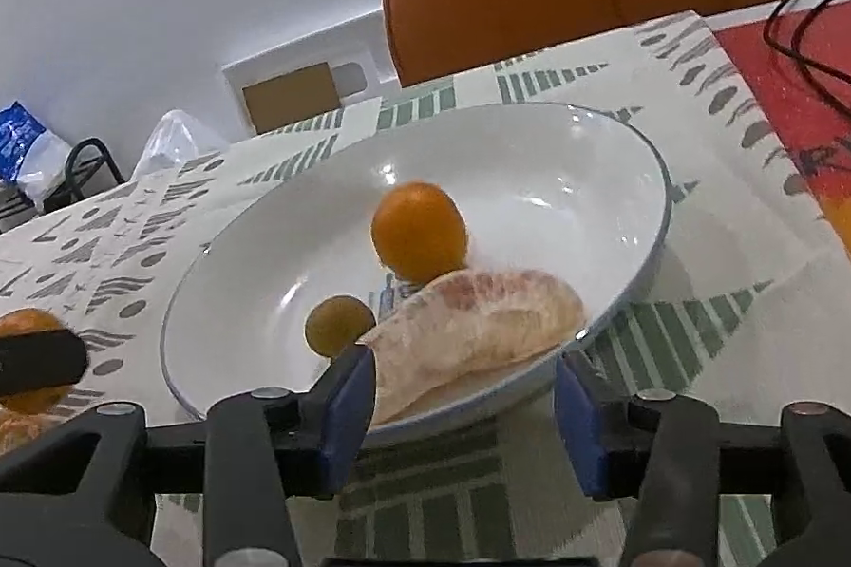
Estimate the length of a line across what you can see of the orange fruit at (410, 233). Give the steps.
Physical size: about 3.6 cm
Endpoints: (375, 249), (459, 213)
Size in the image = sqrt((459 - 375)^2 + (249 - 213)^2) = 91 px
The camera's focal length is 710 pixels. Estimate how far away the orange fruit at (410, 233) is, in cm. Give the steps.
Distance = focal length * physical size / size in the image = 710 * 3.6 / 91 = 28.1 cm
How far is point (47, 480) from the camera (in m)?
0.072
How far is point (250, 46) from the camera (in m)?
1.734
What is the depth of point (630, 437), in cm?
9.2
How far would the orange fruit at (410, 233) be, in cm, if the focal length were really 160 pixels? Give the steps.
Distance = focal length * physical size / size in the image = 160 * 3.6 / 91 = 6.3 cm
